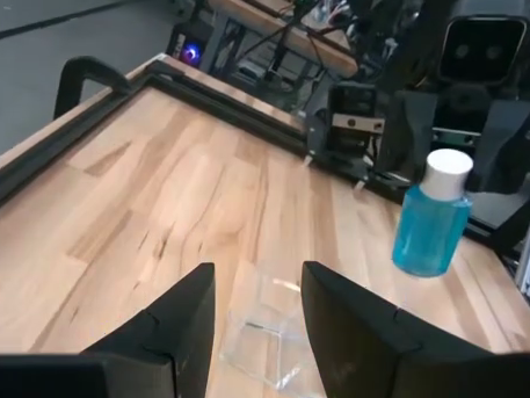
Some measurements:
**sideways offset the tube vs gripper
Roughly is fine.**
Right 11 centimeters.

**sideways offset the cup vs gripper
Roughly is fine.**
Right 2 centimeters.

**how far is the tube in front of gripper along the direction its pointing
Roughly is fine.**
10 centimeters.

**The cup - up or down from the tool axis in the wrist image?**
Down.

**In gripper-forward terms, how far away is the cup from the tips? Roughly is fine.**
19 centimeters.

